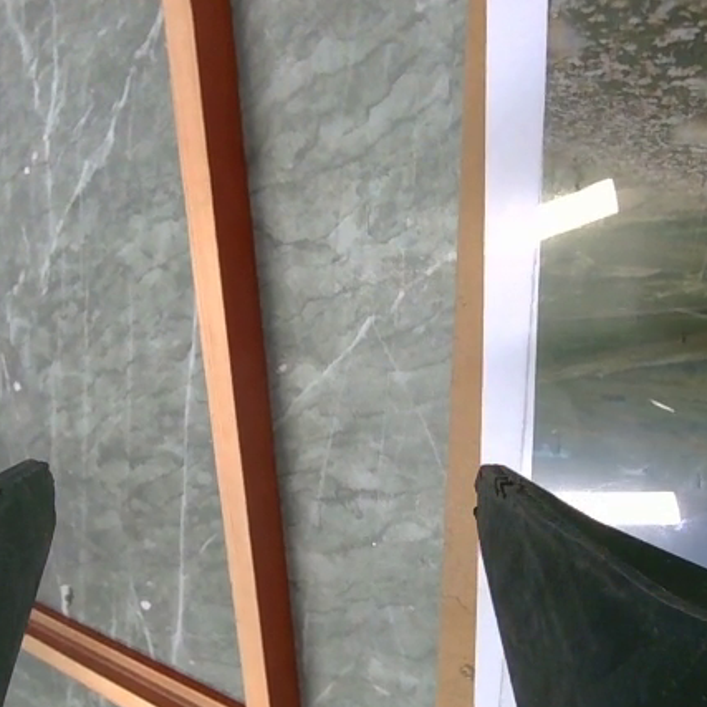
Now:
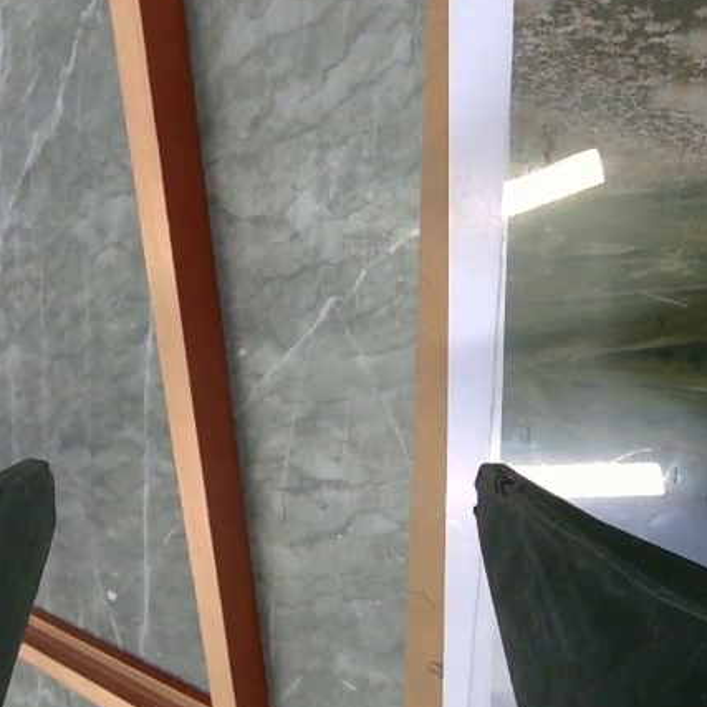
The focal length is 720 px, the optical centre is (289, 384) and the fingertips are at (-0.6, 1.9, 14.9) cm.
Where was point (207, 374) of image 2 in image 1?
[248, 385]
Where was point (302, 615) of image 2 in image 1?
[335, 621]
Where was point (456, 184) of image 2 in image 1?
[491, 211]
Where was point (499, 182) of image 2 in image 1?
[531, 210]
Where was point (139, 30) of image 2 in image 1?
[195, 67]
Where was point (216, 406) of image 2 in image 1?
[254, 417]
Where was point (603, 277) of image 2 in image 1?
[629, 297]
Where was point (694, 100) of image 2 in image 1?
out of view
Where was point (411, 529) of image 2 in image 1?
[444, 536]
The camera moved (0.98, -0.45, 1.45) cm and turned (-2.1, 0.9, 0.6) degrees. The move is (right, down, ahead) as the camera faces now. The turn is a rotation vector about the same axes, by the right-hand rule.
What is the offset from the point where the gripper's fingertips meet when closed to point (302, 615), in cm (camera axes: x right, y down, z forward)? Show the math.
In image 1: (335, 621)
Lens distortion: small
Without the rotation = (335, 621) rotated by (2.1, -0.9, -0.6) degrees = (326, 591)
Disparity in x = 326 - 302 = 24 px
Pixels from centre = 326 - 289 = 37 px
Depth = (focal length * move right - pixels from centre * move ahead) / disparity = (720 * 0.98 - 37 * 1.45) / 24 = (705.6 - 53.65) / 24 = 651.95 / 24 = 27.2 cm
Right of the camera = (x - centre x) * depth / focal length = (302 - 289) * 27.2 / 720 = 0.5 cm
Down from the camera = (y - centre y) * depth / focal length = (615 - 384) * 27.2 / 720 = 8.7 cm
From the fingertips = (right, down, depth) - fingertips = (0.5, 8.7, 27.2) - (-0.6, 1.9, 14.9) = (1.1, 6.8, 12.3) cm
If I closed now, would that point be between the fingertips? no
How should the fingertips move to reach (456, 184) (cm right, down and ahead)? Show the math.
In image 1: (491, 211)
Lens distortion: small
Without the rotation = (491, 211) rotated by (2.1, -0.9, -0.6) degrees = (479, 182)
Disparity in x = 479 - 456 = 23 px
Pixels from centre = 479 - 289 = 190 px
Depth = (focal length * move right - pixels from centre * move ahead) / disparity = (720 * 0.98 - 190 * 1.45) / 23 = (705.6 - 275.5) / 23 = 430.1 / 23 = 18.7 cm
Right of the camera = (x - centre x) * depth / focal length = (456 - 289) * 18.7 / 720 = 4.3 cm
Down from the camera = (y - centre y) * depth / focal length = (184 - 384) * 18.7 / 720 = -5.2 cm
From the fingertips = (right, down, depth) - fingertips = (4.3, -5.2, 18.7) - (-0.6, 1.9, 14.9) = (4.9, -7.1, 3.8) cm
If I closed now, would that point be between the fingertips? no
